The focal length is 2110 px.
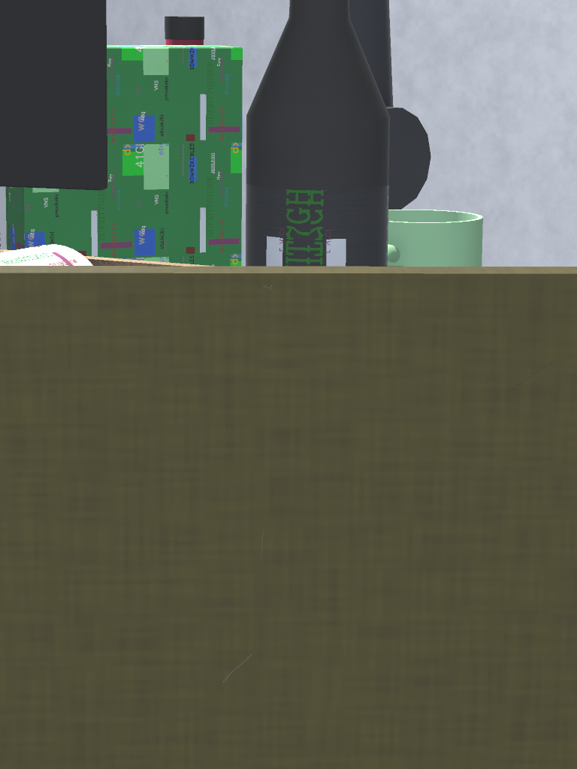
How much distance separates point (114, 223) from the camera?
4.897 ft

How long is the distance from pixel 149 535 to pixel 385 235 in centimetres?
38.0

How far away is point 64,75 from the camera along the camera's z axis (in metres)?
1.101

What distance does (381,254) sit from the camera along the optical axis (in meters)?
1.114

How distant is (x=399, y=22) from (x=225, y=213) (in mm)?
3752

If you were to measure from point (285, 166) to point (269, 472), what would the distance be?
346mm

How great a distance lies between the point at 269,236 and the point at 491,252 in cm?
402.7

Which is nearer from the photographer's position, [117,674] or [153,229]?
[117,674]

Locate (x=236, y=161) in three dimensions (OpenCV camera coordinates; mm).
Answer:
(-38, -161, 1516)

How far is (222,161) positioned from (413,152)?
14.4 cm

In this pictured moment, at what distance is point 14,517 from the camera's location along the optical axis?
0.772 metres

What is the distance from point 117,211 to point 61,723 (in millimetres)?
748

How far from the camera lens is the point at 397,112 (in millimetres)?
1532

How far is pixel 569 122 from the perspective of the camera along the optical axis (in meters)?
4.895

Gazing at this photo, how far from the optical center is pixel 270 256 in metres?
1.102

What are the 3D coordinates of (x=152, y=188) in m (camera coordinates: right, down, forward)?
(-0.097, -0.139, 1.498)

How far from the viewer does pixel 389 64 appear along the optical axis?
1544mm

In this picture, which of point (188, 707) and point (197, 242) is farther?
point (197, 242)

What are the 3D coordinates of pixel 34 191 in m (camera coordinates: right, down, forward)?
(-0.176, -0.135, 1.468)

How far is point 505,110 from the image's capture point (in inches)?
197.17
